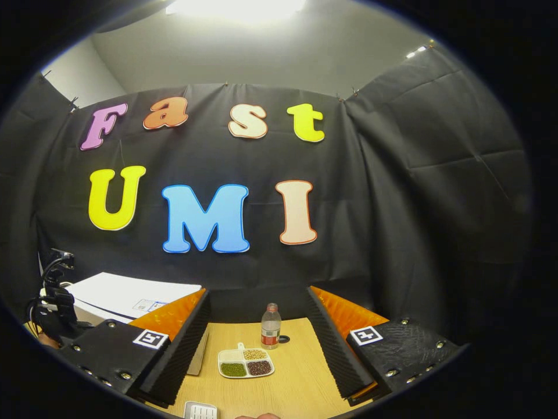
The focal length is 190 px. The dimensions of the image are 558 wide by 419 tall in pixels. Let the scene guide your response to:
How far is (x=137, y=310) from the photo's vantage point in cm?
28.5

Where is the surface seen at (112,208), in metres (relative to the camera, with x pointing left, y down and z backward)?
(0.679, -0.012, -0.537)

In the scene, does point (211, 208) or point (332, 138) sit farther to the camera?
point (332, 138)

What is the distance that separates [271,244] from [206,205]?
322mm

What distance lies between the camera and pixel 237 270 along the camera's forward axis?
0.701 metres

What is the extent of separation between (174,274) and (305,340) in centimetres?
59.1

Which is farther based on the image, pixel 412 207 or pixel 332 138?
pixel 332 138

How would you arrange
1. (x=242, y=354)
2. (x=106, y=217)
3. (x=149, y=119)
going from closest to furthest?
(x=242, y=354) → (x=106, y=217) → (x=149, y=119)

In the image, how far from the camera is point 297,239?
0.779m

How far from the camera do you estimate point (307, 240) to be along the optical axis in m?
0.788

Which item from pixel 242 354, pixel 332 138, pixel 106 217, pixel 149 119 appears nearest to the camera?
pixel 242 354

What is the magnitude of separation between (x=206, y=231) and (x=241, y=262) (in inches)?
7.91

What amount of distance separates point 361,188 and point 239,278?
2.323ft

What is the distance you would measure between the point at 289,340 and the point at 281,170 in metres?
0.776

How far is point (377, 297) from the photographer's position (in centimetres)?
67.4

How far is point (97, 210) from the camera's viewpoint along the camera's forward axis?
1.651ft

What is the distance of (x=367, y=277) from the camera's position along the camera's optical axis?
0.761 metres

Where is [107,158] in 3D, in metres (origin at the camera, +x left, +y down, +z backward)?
(0.759, -0.275, -0.536)

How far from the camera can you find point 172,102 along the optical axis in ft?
2.142

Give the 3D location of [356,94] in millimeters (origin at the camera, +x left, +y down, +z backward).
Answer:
(-461, -723, -789)

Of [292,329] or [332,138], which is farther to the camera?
[332,138]

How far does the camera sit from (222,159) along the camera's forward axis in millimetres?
727

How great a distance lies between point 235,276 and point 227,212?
11.76 inches
